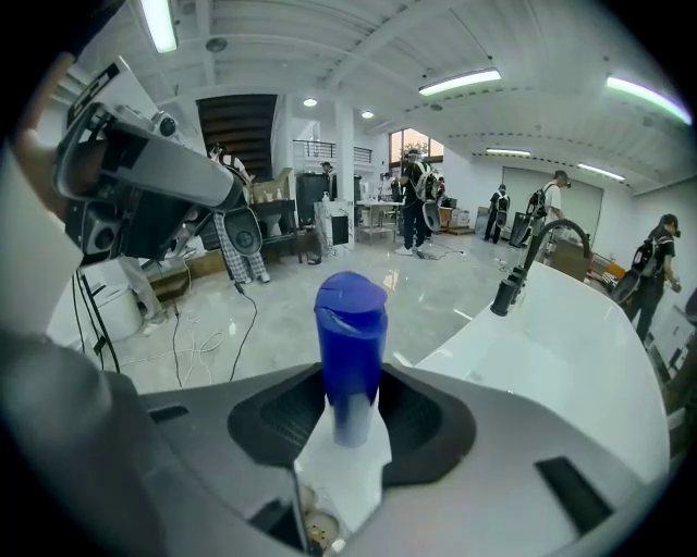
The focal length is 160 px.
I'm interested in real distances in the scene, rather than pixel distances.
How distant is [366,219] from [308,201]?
1.388m

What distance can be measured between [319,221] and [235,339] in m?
2.130

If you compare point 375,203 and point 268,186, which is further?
point 375,203

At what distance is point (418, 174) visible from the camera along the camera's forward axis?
199.7 centimetres

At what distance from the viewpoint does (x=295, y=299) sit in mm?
1520

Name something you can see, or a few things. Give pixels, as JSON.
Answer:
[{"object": "blue cap", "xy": [351, 326]}]

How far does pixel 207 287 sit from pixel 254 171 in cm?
289.7

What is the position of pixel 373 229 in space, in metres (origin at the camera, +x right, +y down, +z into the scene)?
(0.506, -1.149, 3.431)

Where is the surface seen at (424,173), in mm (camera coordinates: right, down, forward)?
(1052, -1535, 1952)

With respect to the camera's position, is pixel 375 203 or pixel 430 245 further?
pixel 430 245

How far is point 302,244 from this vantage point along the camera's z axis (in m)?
2.701

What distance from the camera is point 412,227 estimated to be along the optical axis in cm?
244.5

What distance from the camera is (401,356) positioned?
90.6cm

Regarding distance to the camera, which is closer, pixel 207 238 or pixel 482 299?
pixel 482 299

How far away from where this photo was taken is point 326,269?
2149mm

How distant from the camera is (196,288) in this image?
1.750m

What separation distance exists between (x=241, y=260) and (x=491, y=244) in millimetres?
5484

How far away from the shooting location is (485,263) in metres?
2.274
